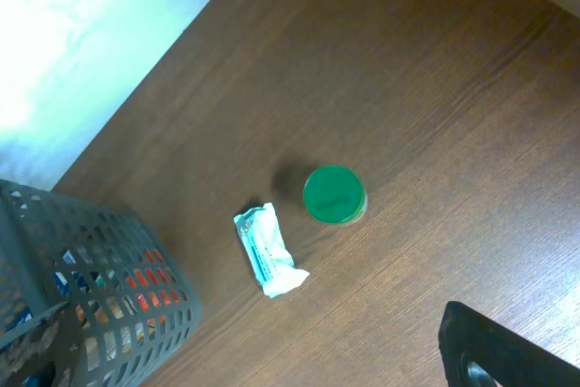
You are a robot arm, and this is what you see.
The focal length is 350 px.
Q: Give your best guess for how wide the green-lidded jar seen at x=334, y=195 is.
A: About 6.9 centimetres.
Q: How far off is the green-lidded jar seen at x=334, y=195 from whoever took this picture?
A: About 38.9 centimetres.
